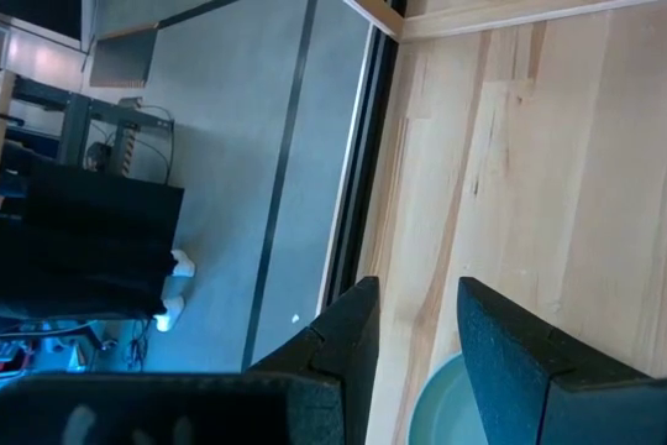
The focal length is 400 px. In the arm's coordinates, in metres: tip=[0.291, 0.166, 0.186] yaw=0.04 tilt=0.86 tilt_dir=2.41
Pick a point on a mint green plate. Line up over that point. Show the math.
Mint green plate: at (446, 424)
Going straight down, the gripper lands at: (598, 301)
Offset right in the image ≈ -0.116 m
Offset up in the image ≈ -0.091 m
Image right, in the arm's axes = (cos(yaw), sin(yaw)) = (cos(0.04), sin(0.04)) = (0.999, 0.040)
Image up, in the arm's axes = (-sin(yaw), cos(yaw)) = (-0.040, 0.999)
Move = offset right × image right + offset up × image up = -0.116 × (0.999, 0.040) + (-0.091) × (-0.040, 0.999) = (-0.112, -0.096) m
Target = tip + move = (0.291, 0.166) + (-0.112, -0.096) = (0.179, 0.070) m
Length of the move = √((-0.112)² + (-0.096)²) = 0.148 m
Lined up to begin with (within 0.02 m)? 0.148 ≥ 0.02, so no
